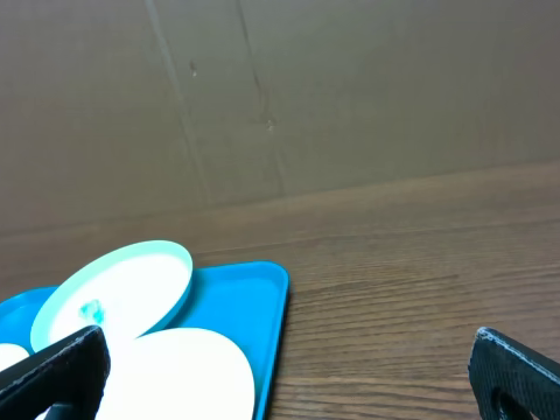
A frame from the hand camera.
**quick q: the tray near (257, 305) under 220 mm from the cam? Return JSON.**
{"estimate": false}

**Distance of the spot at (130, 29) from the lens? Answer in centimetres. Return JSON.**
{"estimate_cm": 58.2}

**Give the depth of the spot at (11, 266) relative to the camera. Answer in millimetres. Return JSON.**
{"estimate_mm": 670}

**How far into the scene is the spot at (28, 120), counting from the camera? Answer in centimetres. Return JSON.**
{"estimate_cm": 69.6}

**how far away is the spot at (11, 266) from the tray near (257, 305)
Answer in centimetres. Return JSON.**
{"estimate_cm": 52.0}

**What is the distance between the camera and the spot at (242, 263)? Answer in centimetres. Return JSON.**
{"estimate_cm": 49.3}

